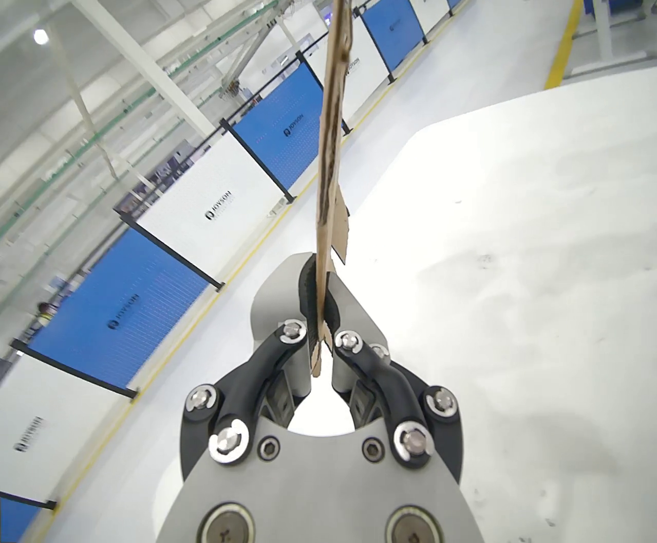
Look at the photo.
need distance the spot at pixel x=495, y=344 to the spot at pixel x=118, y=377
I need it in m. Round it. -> Roughly 3.1 m.
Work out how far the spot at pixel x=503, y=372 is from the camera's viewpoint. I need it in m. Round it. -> Roughly 0.2 m.
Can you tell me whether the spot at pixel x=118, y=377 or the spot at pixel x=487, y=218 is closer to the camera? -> The spot at pixel x=487, y=218.
